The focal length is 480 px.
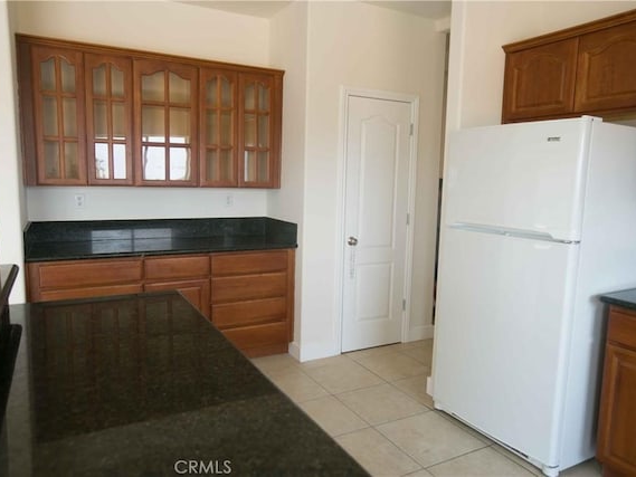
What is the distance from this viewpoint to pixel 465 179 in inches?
102

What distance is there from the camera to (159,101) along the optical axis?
11.3 ft

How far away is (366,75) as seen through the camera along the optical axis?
371 cm

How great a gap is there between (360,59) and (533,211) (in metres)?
2.03

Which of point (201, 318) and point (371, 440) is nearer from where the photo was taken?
point (201, 318)

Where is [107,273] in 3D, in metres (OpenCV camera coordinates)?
(-1.37, 0.23, 3.13)

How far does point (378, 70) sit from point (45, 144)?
2446 millimetres

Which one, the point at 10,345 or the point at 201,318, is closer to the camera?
the point at 10,345

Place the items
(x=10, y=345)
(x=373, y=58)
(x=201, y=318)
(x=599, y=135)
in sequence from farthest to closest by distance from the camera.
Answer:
(x=373, y=58), (x=599, y=135), (x=201, y=318), (x=10, y=345)

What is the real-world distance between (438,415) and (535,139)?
1.69 metres

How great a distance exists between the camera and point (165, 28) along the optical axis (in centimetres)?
367

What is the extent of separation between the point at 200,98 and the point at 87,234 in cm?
131

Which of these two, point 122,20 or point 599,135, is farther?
point 122,20

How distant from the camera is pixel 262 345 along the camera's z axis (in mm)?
3697

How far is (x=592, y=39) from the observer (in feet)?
7.73

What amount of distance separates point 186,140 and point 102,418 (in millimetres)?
2884

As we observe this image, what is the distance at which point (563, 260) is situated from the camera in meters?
2.12

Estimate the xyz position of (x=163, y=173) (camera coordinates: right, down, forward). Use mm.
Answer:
(-1129, -475, 3518)

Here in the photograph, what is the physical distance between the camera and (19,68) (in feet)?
9.90

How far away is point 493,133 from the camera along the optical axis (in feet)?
7.93

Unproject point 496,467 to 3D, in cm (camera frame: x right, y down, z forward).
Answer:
(89, 113, 235)

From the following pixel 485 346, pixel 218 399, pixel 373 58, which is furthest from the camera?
pixel 373 58

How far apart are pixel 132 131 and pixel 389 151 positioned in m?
1.95
